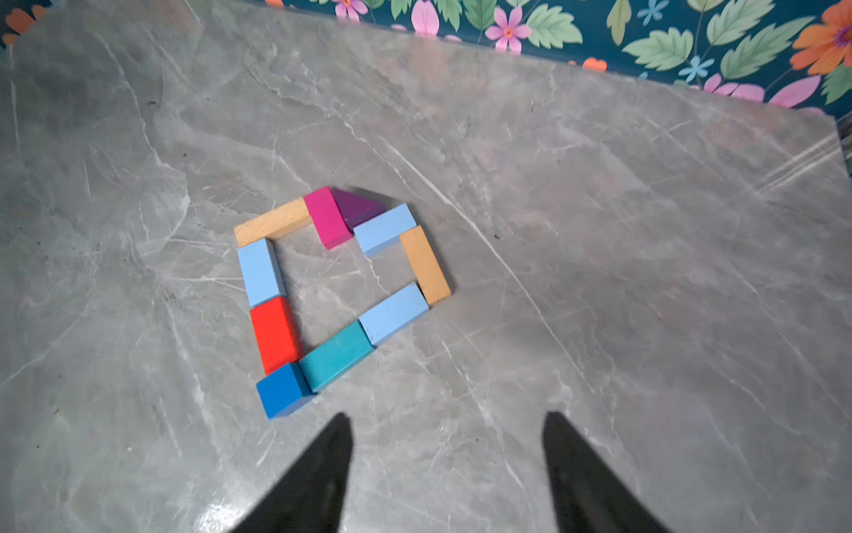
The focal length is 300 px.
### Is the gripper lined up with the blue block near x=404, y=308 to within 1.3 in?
no

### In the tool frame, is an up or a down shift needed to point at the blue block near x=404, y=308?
down

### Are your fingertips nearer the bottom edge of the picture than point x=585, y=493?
no

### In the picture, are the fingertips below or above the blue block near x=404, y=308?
below

